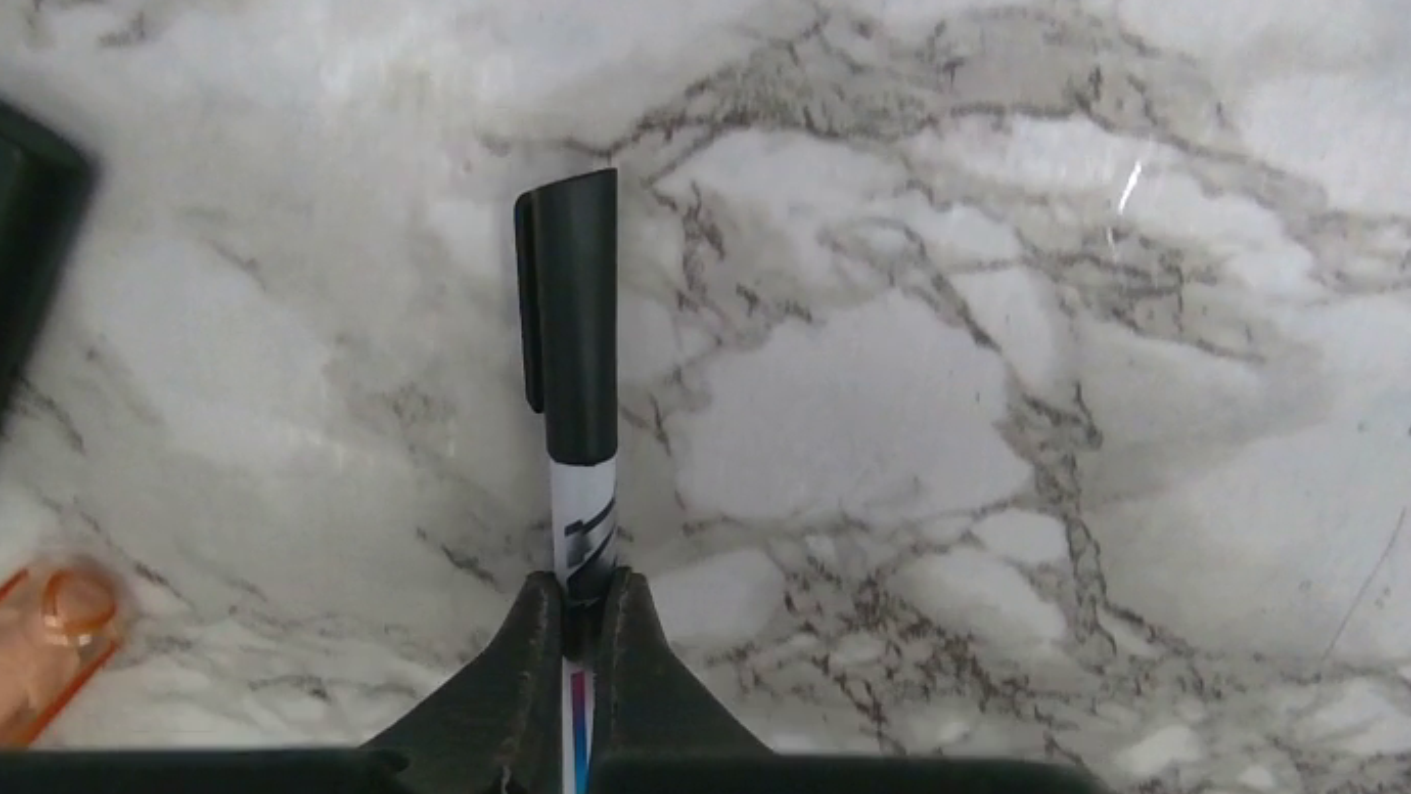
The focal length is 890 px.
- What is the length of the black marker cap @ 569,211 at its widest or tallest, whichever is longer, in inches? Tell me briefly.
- The real-world length of the black marker cap @ 569,211 comes to approximately 1.5in.
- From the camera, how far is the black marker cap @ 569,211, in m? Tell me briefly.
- Measured from the camera, the black marker cap @ 569,211 is 0.116m away.
